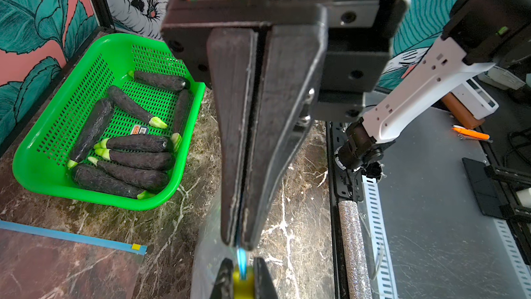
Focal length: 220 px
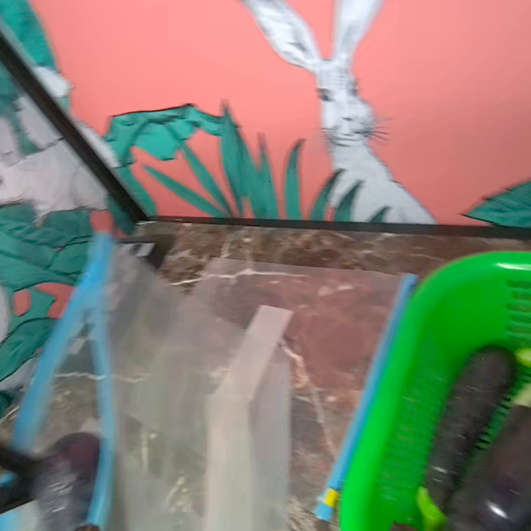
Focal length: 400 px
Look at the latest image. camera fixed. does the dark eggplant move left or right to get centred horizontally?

left

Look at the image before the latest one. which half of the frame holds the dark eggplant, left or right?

left

